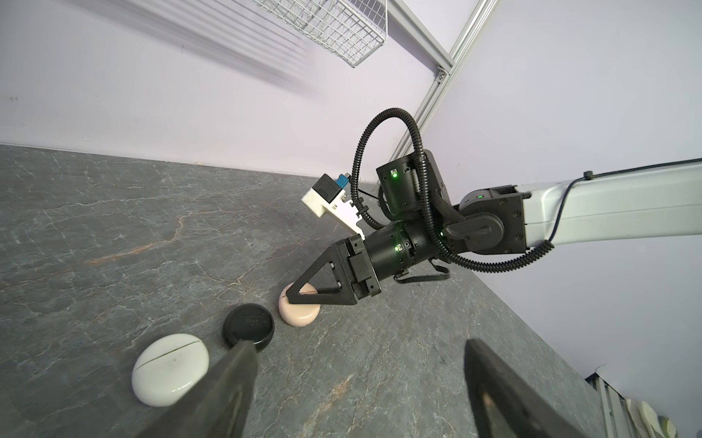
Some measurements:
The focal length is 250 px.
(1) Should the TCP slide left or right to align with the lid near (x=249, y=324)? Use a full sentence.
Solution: To grasp the lid near (x=249, y=324), the jaws have to slide left.
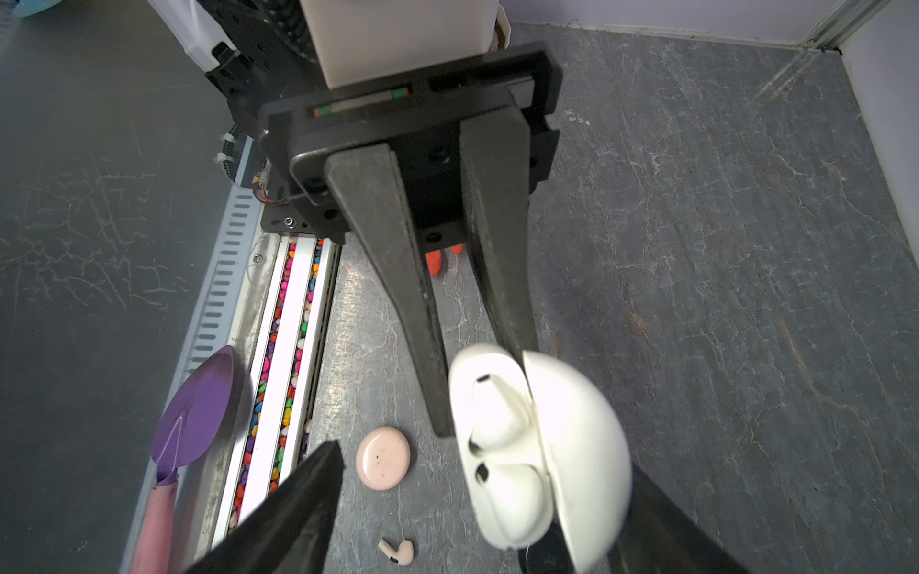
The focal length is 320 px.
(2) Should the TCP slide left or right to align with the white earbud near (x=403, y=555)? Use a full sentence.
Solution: To grasp the white earbud near (x=403, y=555), the jaws have to slide left.
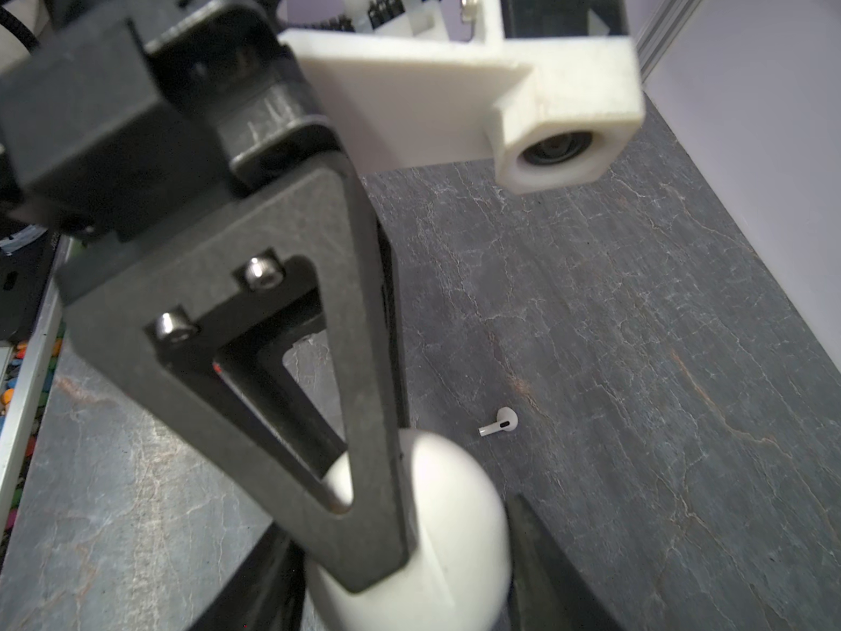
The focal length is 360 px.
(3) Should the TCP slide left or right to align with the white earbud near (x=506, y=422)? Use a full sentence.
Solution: To grasp the white earbud near (x=506, y=422), the jaws have to slide right.
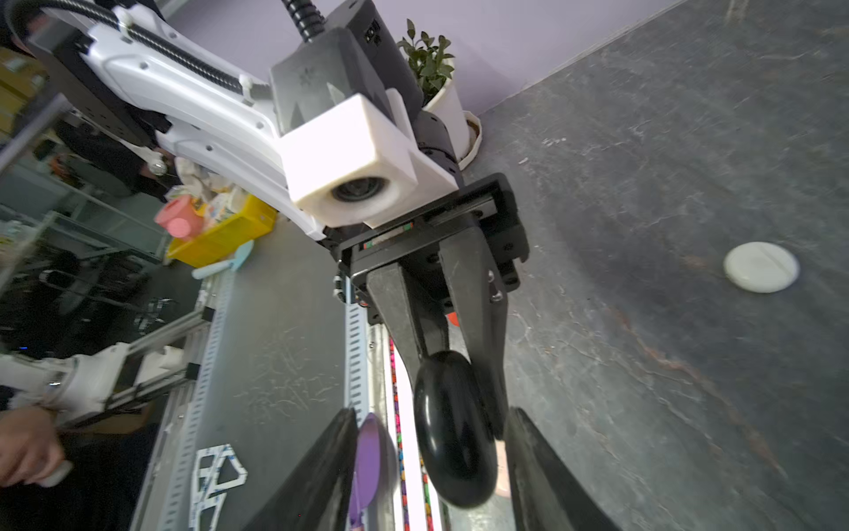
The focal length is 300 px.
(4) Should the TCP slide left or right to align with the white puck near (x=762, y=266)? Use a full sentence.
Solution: To grasp the white puck near (x=762, y=266), the jaws have to slide right.
